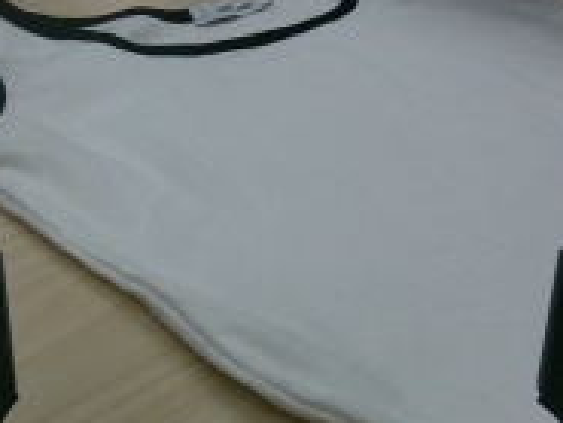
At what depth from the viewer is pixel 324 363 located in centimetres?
16.3

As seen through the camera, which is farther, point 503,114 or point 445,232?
point 503,114

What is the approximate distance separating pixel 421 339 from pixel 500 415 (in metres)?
0.03

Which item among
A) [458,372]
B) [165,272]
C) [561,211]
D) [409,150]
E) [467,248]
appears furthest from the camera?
[409,150]

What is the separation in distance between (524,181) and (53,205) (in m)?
0.16

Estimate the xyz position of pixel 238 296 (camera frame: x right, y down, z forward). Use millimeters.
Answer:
(-12, 23, 181)

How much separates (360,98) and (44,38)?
15.9 cm

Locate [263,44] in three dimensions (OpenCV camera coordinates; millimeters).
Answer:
(-10, -83, 334)

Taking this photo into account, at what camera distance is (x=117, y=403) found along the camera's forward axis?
0.497ft

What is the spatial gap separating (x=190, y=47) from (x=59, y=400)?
0.21 metres

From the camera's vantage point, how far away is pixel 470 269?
19.9 cm

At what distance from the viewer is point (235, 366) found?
0.520ft

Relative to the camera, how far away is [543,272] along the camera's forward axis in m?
0.20

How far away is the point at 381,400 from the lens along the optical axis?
0.16 m

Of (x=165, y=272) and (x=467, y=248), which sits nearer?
(x=165, y=272)

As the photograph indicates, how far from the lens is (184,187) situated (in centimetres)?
22.3

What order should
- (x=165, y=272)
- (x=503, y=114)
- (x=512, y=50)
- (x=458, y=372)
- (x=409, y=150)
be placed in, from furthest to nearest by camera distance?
(x=512, y=50), (x=503, y=114), (x=409, y=150), (x=165, y=272), (x=458, y=372)

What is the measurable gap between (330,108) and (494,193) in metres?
0.08

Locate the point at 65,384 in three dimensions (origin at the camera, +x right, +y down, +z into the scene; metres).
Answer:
(-0.052, 0.042, 0.154)

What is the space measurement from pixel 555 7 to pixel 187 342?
0.34 m

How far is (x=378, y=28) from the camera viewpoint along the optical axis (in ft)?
1.20

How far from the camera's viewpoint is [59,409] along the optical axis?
0.487 feet

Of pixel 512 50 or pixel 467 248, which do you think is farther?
pixel 512 50
